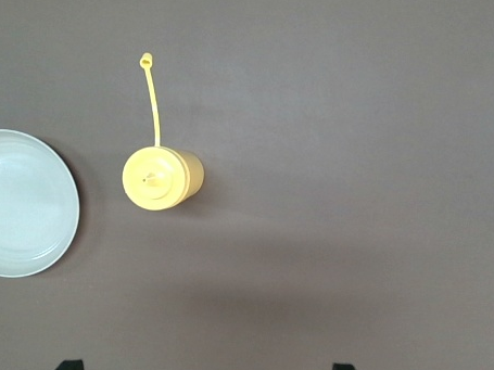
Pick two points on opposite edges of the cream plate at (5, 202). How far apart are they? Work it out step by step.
Physical size: about 19.7 cm
Edge pixels: (6, 130), (6, 276)
Apparent size = 276 - 130 = 146 px
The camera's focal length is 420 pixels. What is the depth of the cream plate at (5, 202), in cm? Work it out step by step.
Distance = focal length * physical size / apparent size = 420 * 19.7 / 146 = 56.7 cm
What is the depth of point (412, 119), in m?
0.547
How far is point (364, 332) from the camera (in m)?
0.586
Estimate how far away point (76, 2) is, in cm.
54.2
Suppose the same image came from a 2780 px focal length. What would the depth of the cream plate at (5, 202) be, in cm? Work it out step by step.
Distance = focal length * physical size / apparent size = 2780 * 19.7 / 146 = 375.1 cm
